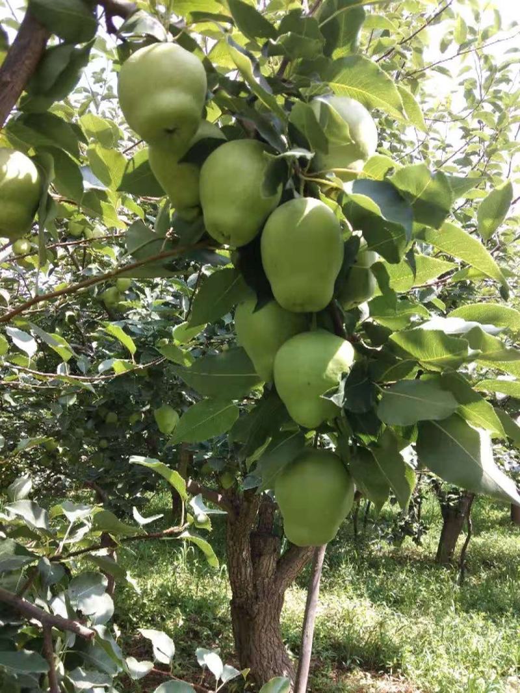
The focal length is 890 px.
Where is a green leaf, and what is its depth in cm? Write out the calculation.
Position in the image: (221, 374)
Opposite edges: (179, 375), (256, 373)
Size in pixels = √((256 - 179)² + (375 - 373)²) = 77 px
Real size ≈ 7.5 cm
Distance from the camera = focal length · real size / size in pixels = 890 · 7.5 / 77 = 86.7 cm
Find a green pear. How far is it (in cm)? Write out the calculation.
Position in the image: (301, 254)
Opposite edges: (301, 197), (303, 311)
Size in pixels = √((303 - 301)² + (311 - 197)²) = 114 px
Real size ≈ 10.2 cm
Distance from the camera = focal length · real size / size in pixels = 890 · 10.2 / 114 = 79.6 cm
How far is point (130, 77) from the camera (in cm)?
80.7
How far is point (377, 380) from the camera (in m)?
0.829
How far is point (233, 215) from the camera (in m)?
0.808
